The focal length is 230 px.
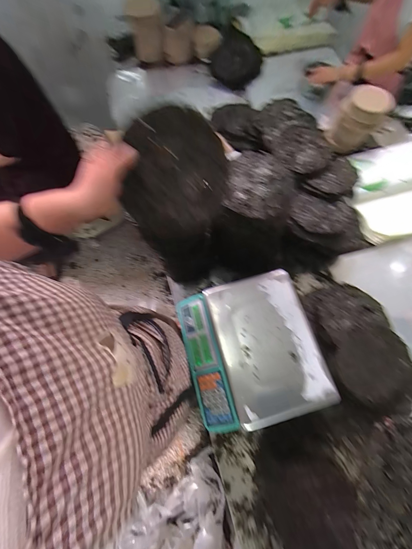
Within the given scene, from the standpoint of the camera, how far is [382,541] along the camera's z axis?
9.29 inches

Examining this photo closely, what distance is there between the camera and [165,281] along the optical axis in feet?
4.695

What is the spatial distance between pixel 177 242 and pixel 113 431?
49.2 cm

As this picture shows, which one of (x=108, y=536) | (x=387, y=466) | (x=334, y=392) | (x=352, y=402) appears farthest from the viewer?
(x=352, y=402)

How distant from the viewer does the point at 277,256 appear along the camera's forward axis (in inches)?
32.03

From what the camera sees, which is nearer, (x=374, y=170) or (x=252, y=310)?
(x=252, y=310)

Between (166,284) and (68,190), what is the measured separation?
1.076 m

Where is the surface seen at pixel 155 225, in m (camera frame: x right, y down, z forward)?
(-0.089, -0.087, 0.410)

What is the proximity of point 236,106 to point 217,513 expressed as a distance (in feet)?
5.914

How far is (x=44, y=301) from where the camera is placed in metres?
0.220

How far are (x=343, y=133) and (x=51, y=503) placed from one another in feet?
3.947

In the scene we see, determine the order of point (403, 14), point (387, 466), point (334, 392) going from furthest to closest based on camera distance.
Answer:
point (403, 14) > point (334, 392) > point (387, 466)

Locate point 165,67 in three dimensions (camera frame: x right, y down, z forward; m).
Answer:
(-0.193, -1.003, 1.114)

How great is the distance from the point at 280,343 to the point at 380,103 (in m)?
0.922

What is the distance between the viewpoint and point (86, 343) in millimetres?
233

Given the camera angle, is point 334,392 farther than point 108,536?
Yes

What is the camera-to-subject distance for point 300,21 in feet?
4.005

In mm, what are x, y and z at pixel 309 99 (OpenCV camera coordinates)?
(490, -830, 1092)

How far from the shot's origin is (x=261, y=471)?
2.044 feet

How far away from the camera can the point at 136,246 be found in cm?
147.6

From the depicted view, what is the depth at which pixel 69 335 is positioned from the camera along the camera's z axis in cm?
22.7

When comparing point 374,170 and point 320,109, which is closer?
point 374,170

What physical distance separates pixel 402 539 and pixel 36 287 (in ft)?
1.497
